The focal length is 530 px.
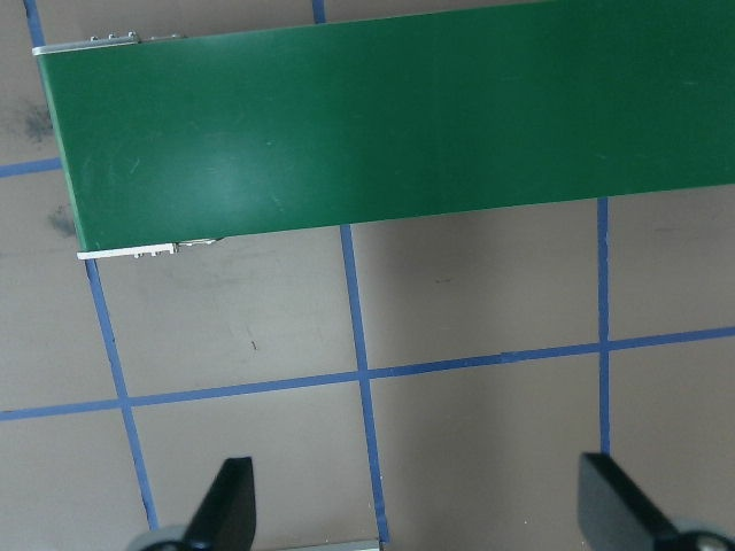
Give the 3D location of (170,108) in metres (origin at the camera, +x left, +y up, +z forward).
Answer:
(0.155, 0.125, 0.403)

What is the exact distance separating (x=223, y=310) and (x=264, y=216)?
0.444 feet

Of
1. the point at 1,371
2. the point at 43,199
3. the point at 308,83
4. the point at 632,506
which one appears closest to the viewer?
the point at 632,506

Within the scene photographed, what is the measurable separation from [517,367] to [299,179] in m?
0.286

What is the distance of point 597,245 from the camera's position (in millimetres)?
503

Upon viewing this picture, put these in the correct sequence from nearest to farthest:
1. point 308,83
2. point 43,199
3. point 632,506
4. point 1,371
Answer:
point 632,506 → point 308,83 → point 43,199 → point 1,371

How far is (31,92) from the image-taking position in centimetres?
46.2

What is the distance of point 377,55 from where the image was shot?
15.75 inches

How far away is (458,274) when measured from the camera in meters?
0.507

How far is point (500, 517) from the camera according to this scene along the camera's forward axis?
0.568 metres

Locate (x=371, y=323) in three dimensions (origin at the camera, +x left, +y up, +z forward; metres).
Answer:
(0.002, -0.049, 0.516)

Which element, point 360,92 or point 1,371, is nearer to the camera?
point 360,92

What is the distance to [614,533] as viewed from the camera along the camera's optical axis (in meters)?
0.123

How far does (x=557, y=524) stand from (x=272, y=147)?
1.599 feet

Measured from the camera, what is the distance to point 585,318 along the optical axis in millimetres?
520

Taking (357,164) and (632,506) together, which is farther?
(357,164)

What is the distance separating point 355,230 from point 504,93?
17.7cm

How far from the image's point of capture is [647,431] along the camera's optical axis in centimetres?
54.9

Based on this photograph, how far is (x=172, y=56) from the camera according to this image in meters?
0.395

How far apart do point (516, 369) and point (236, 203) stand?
1.028 feet

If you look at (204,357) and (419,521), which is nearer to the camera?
(204,357)

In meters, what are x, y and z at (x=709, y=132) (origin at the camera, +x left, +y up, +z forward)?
(-0.263, 0.110, 0.416)

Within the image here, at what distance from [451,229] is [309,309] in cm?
15.6
